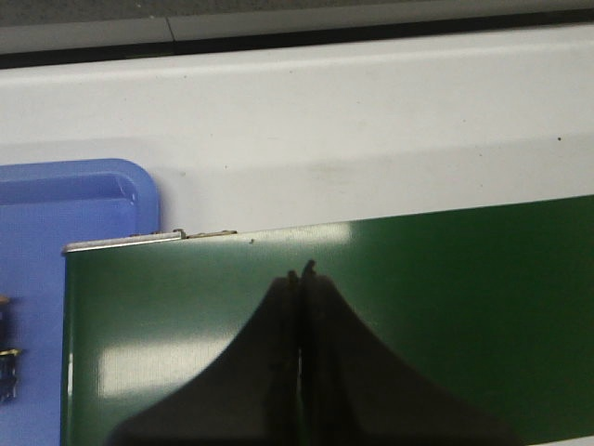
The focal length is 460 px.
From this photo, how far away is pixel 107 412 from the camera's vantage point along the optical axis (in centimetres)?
25.8

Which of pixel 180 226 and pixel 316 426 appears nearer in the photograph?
pixel 316 426

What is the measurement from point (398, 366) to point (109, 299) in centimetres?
24.2

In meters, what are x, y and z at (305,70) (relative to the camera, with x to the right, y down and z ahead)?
(0.007, -0.115, 0.393)

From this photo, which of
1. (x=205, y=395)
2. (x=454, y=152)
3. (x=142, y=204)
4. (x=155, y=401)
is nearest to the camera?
(x=205, y=395)

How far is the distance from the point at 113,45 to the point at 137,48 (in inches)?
0.72

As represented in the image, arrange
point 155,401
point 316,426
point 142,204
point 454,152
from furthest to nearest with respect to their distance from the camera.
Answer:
1. point 454,152
2. point 142,204
3. point 155,401
4. point 316,426

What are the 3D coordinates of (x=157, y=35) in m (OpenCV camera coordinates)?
(-0.109, -0.131, 0.357)

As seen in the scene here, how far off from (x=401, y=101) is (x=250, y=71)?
131 millimetres

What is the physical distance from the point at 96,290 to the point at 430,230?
0.208 metres

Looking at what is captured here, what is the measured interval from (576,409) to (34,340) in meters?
0.351

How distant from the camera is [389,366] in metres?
0.071

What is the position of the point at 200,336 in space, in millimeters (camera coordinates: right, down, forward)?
(-57, 78, 271)

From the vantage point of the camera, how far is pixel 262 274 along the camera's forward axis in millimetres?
282

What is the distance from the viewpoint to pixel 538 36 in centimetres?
40.7

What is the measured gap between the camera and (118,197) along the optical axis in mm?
351

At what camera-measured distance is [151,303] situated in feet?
0.901

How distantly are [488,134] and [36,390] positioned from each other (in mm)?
387

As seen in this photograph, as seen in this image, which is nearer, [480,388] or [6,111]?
[480,388]

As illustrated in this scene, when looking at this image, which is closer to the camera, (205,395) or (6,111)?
(205,395)

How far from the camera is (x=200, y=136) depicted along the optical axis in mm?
370

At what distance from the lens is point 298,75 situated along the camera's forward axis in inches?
15.41

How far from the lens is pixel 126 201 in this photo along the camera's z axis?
0.351 m
